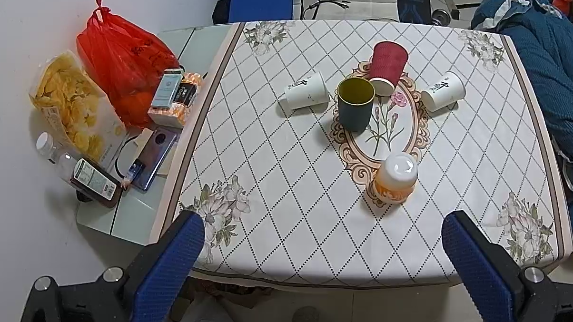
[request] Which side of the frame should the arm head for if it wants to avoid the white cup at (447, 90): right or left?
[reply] left
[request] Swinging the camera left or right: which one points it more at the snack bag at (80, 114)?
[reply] left
